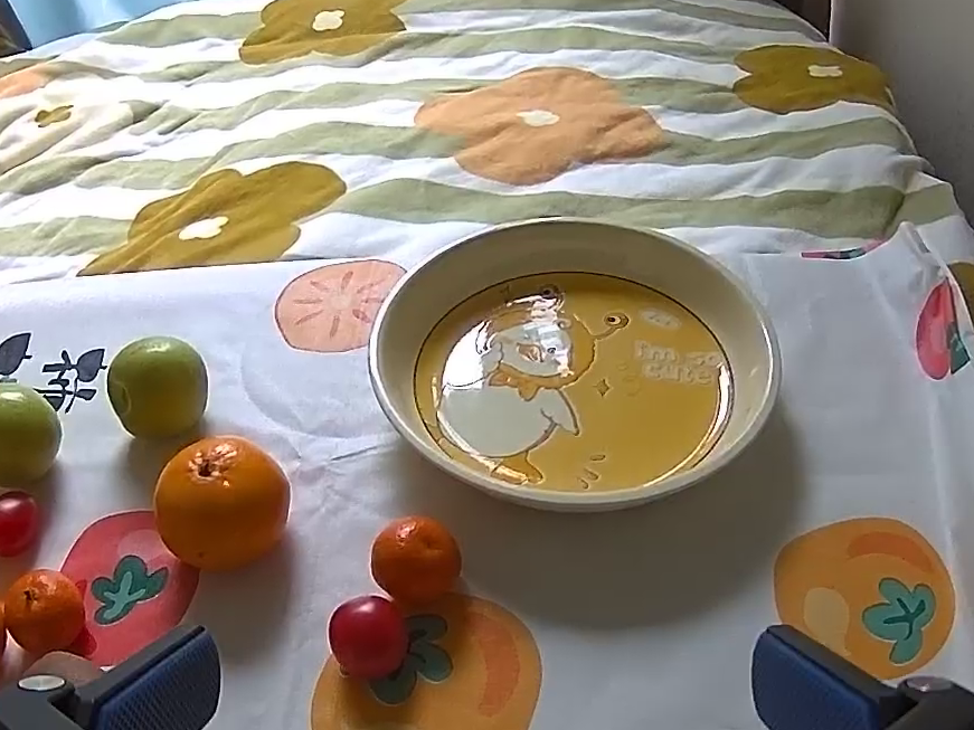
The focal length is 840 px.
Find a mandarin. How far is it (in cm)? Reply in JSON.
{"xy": [415, 555], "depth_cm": 33.1}
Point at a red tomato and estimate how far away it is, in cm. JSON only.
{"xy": [367, 636], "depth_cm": 31.4}
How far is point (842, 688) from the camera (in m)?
0.101
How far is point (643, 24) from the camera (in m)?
1.107
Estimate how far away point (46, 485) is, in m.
0.396
